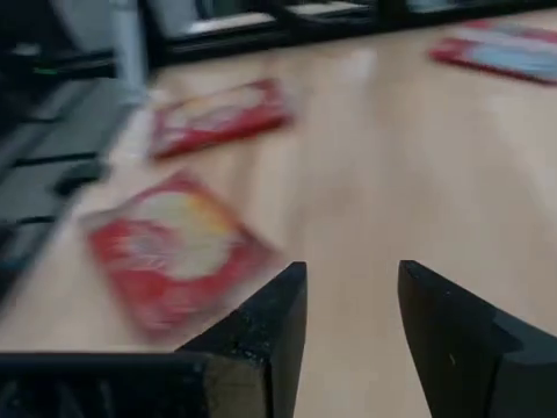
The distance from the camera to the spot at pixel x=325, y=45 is 53.8 cm.
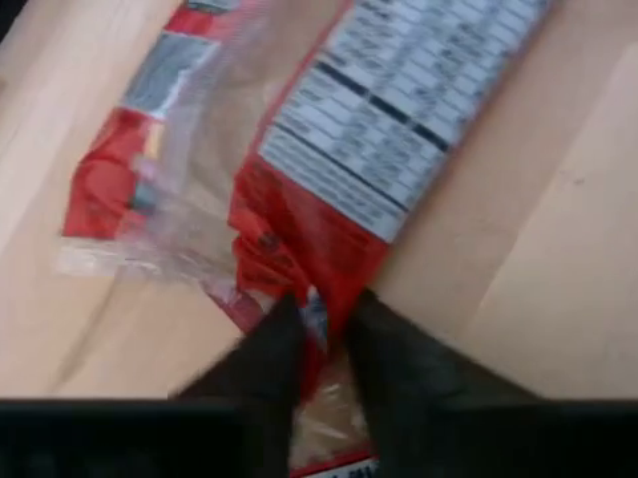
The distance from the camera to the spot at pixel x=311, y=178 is 9.0 cm.
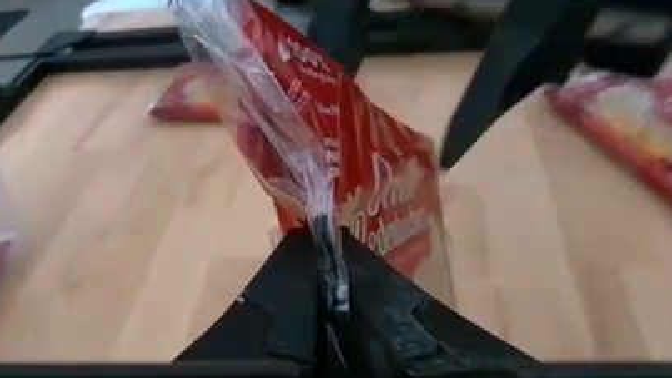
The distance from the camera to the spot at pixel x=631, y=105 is 46.2 cm.
